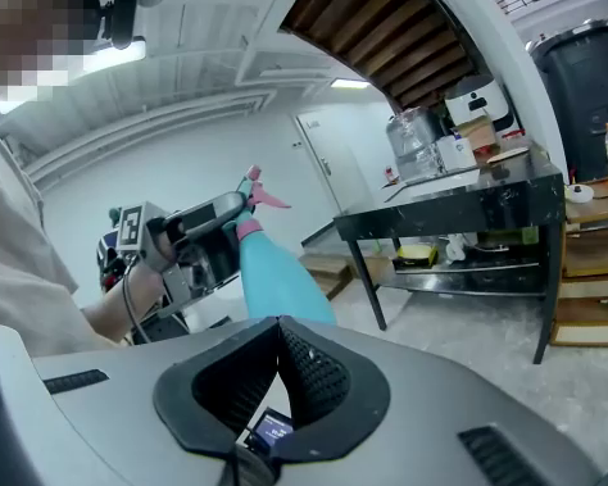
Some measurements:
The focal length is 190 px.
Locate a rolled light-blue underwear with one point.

Not in frame.

Compute the depth difference, the point at [222, 98] minus the bottle at [277, 276]. Report lengths in meters.

1.66m.

For this image, is the camera closer to the point at [175, 243] or not, when compared with the point at [380, 127]? (yes/no)

Yes.

